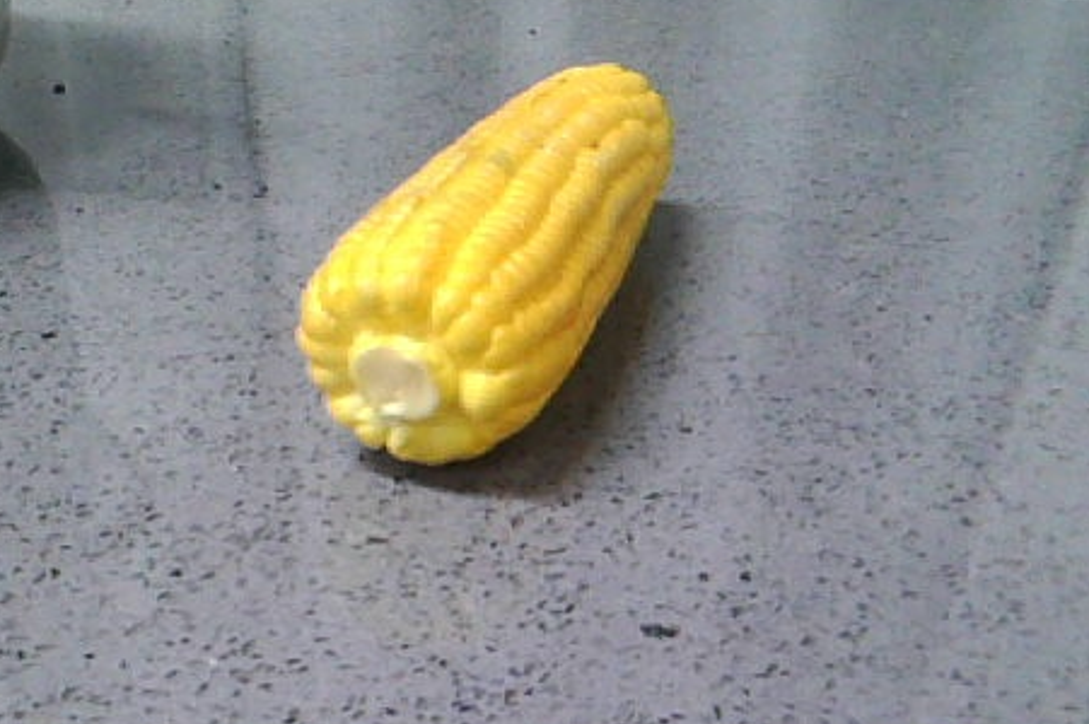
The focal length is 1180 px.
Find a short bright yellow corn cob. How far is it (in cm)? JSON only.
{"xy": [450, 310], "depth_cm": 21.0}
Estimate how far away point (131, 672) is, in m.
0.189
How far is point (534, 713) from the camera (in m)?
0.184
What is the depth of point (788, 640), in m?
0.199
